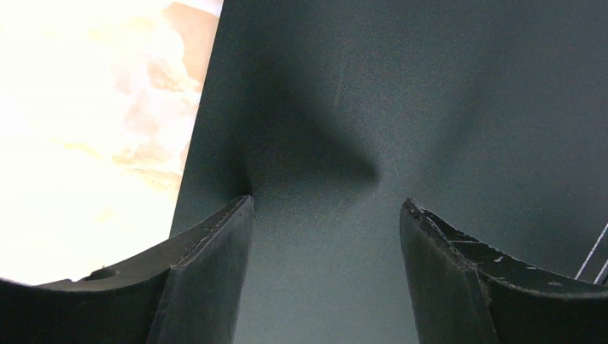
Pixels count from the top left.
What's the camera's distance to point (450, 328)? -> 8.7cm
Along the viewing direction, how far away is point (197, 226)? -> 11.1cm
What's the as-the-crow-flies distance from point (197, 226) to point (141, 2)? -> 7.5cm
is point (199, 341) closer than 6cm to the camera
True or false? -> False
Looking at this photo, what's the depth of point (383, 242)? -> 17.9cm
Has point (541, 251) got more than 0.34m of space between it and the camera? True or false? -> False
